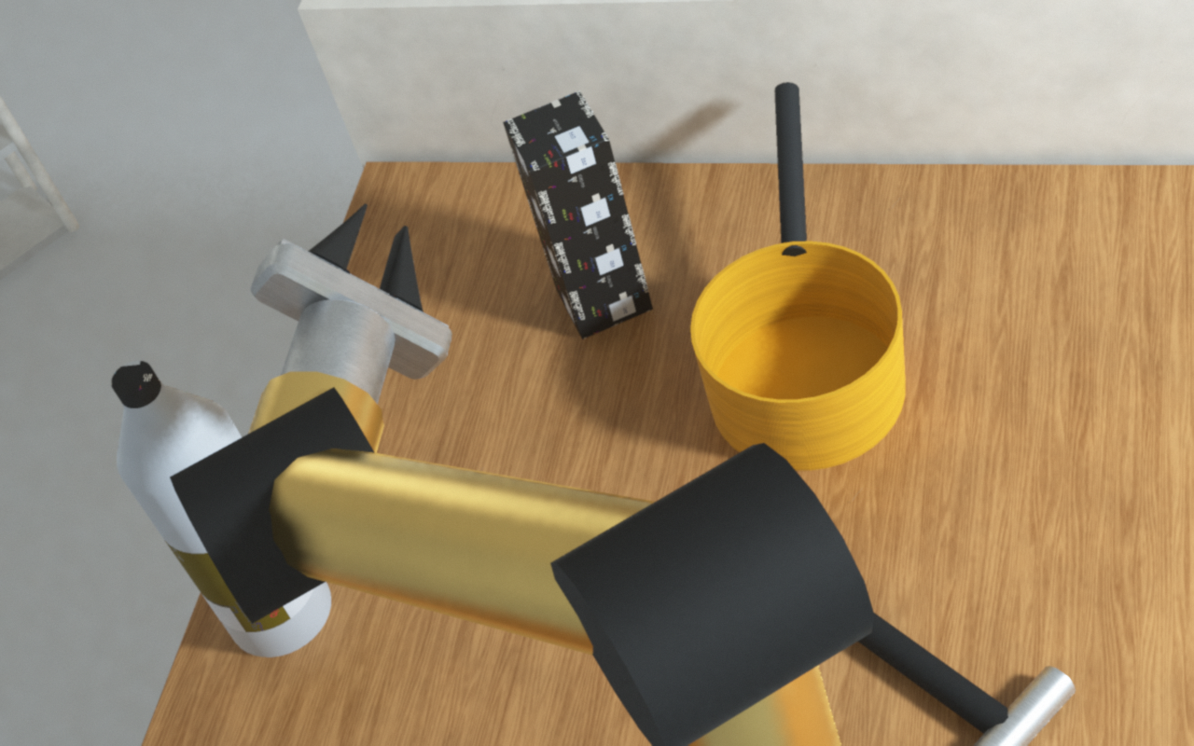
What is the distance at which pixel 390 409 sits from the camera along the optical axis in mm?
1561

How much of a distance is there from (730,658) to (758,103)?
0.961m

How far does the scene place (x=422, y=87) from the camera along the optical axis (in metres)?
1.686

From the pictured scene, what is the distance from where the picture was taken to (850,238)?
1583 millimetres

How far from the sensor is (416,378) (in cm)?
114.0

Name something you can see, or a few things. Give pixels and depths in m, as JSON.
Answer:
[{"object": "box", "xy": [579, 213], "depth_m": 1.459}]

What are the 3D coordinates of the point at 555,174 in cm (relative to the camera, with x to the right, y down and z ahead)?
(-3.4, -16.0, 141.9)

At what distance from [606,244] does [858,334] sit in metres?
0.230

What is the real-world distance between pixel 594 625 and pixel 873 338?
0.801 metres

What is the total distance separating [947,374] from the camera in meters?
1.467

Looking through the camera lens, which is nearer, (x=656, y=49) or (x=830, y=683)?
(x=830, y=683)

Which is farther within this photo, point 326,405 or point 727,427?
point 727,427

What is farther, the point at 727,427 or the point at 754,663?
the point at 727,427

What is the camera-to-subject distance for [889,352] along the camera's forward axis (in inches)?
54.03

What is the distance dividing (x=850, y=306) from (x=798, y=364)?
6.6 centimetres

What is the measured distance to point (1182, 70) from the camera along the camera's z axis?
4.880 feet

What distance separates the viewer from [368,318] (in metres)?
1.082

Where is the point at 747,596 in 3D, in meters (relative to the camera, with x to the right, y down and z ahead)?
(0.063, 0.093, 0.732)
